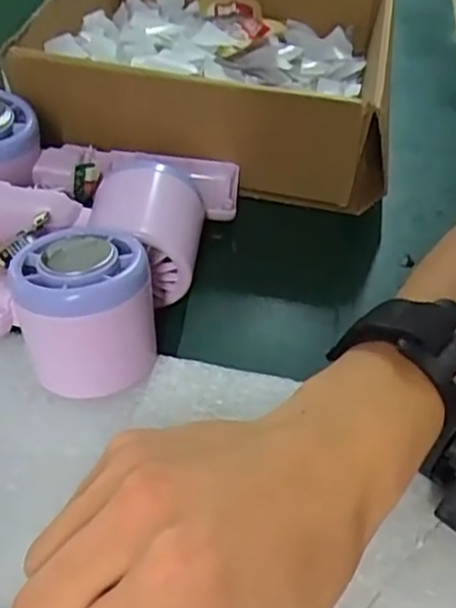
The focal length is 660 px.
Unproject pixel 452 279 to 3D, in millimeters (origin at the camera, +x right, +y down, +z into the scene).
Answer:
(101, -11, 293)

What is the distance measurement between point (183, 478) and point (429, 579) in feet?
0.391

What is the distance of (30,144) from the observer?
1.155 ft

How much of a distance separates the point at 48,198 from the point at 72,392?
0.096 m

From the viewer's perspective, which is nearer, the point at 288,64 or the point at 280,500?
the point at 280,500

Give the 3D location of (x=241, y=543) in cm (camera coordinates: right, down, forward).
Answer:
(0.4, 6.4, 17.7)

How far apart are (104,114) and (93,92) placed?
15 mm

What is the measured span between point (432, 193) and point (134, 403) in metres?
0.236

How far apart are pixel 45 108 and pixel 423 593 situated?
315 millimetres

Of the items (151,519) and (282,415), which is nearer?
(151,519)

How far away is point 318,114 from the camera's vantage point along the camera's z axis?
1.130 ft

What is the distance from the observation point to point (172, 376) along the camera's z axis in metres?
0.298

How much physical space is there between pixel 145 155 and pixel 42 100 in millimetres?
67

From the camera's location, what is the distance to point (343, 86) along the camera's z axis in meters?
0.446

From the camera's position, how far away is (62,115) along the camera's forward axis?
382mm

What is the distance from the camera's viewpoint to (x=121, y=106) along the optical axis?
0.367 m

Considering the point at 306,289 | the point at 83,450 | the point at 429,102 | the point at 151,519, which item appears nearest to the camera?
the point at 151,519

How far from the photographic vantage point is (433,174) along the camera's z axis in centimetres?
42.4

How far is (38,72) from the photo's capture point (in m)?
0.359

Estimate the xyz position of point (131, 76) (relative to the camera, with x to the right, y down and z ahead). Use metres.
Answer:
(-0.051, -0.120, 0.347)

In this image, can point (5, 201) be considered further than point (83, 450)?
Yes

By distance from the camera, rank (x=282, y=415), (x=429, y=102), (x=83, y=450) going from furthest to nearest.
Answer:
(x=429, y=102) > (x=83, y=450) > (x=282, y=415)

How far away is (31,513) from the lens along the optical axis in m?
0.257
